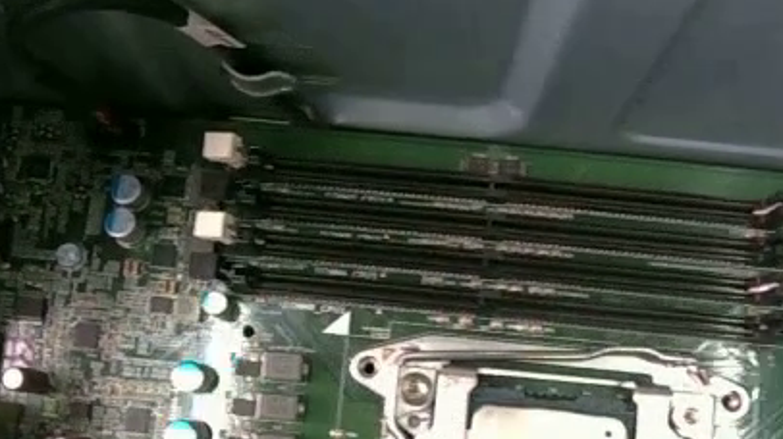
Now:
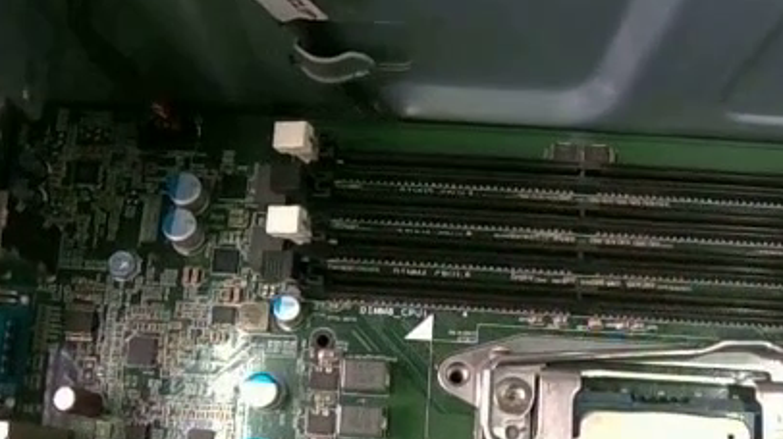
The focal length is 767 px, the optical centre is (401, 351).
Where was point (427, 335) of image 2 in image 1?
[343, 330]
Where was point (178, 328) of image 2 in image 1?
[119, 315]
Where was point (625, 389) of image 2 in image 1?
[519, 387]
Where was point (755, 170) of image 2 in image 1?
[653, 187]
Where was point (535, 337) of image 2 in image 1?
[441, 336]
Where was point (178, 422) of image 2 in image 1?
[117, 401]
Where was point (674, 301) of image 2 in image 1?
[569, 307]
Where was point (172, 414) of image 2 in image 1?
[112, 394]
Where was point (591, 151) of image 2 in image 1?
[504, 163]
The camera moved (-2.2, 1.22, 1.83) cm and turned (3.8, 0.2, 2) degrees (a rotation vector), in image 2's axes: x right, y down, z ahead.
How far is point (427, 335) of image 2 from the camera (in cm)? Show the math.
In image 1: (343, 330)
Lens distortion: small
Without the rotation = (343, 330) rotated by (-3.8, -0.2, -2) degrees = (340, 383)
Parallax in x = 340 − 427 = -87 px
Pixels from centre = 340 − 401 = -61 px
Depth = (focal length × move right − pixels from centre × move ahead) ÷ parallax = (767 × (-2.2) − (-61) × 1.83) ÷ (-87) = (-1687.4 − (-111.63)) ÷ (-87) = -1575.77 ÷ (-87) = 18.1 cm
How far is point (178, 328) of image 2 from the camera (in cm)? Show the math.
In image 1: (119, 315)
Lens distortion: small
Without the rotation = (119, 315) rotated by (-3.8, -0.2, -2) degrees = (116, 376)
Parallax in x = 116 − 178 = -62 px
Pixels from centre = 116 − 401 = -285 px
Depth = (focal length × move right − pixels from centre × move ahead) ÷ parallax = (767 × (-2.2) − (-285) × 1.83) ÷ (-62) = (-1687.4 − (-521.55)) ÷ (-62) = -1165.85 ÷ (-62) = 18.8 cm
